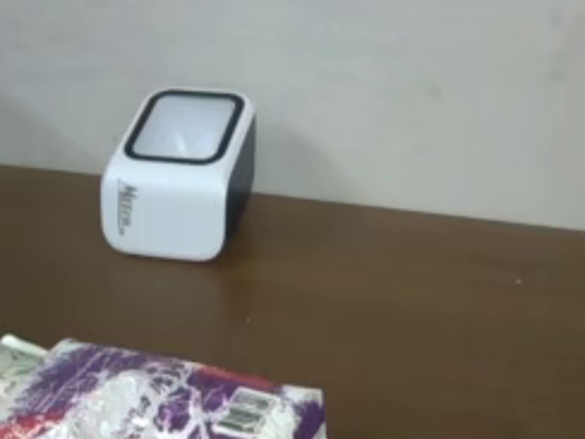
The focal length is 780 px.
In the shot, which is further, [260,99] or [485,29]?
[260,99]

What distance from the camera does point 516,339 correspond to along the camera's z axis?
0.46 metres

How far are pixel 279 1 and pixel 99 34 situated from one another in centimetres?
15.4

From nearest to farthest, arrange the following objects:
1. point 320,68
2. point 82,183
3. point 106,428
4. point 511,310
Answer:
point 106,428
point 511,310
point 320,68
point 82,183

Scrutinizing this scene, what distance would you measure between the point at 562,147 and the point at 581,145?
0.044 feet

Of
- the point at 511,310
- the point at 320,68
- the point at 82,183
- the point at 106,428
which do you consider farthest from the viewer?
the point at 82,183

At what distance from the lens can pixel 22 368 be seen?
35.7 cm

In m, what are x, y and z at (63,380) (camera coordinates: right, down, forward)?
(-0.095, 0.067, 0.316)

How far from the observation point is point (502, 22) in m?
0.56

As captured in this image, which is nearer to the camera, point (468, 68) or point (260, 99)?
point (468, 68)

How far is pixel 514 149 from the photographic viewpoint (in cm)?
59.3

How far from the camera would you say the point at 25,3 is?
64.8cm

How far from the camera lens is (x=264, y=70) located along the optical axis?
24.36 inches

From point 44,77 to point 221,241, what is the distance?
0.25 metres

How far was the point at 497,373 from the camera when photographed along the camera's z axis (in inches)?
16.88

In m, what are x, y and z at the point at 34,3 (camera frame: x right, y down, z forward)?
(-0.209, -0.174, 0.645)

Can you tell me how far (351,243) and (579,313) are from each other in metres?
0.17

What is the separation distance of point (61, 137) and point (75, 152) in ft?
0.06

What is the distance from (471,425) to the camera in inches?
15.18

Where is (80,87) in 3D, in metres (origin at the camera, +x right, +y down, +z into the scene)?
(-0.179, -0.110, 0.666)

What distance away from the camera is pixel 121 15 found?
631 mm

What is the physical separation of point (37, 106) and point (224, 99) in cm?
19.3
